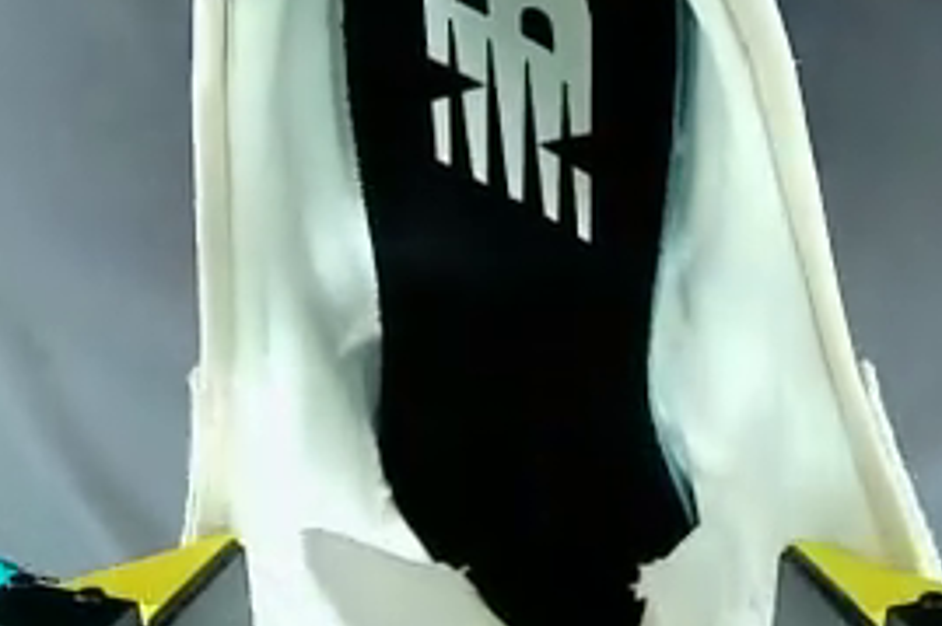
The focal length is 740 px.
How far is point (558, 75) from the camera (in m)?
0.124
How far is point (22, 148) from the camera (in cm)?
19.2
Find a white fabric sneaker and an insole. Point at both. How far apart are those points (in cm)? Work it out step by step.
White fabric sneaker: at (418, 169), depth ≈ 13.6 cm
Insole: at (509, 8), depth ≈ 11.9 cm
Difference in the image plane ≈ 3.0 cm
Depth difference = 13.6 − 11.9 = 1.7 cm
Distance = √(difference in the image plane² + depth difference²) = √(3.0² + 1.7²) = 3.4 cm
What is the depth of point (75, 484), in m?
0.256
